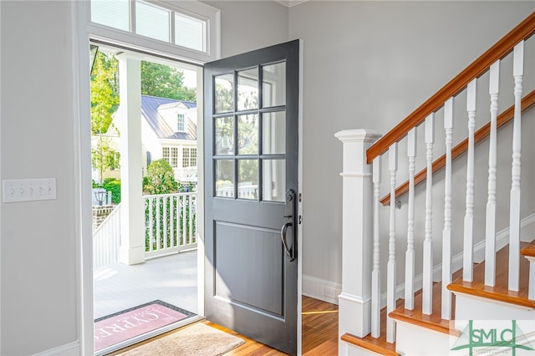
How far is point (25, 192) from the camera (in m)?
2.113
